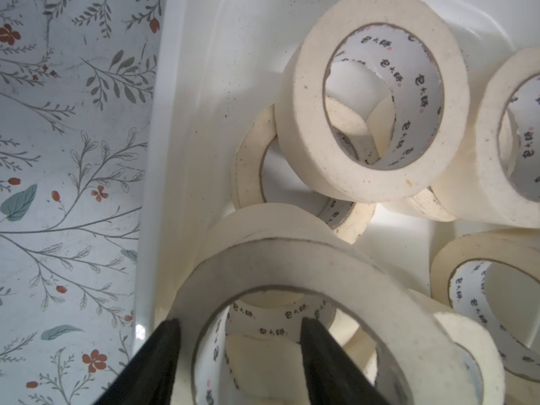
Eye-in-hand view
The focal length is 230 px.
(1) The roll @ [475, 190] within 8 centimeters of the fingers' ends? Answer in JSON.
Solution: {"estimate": false}
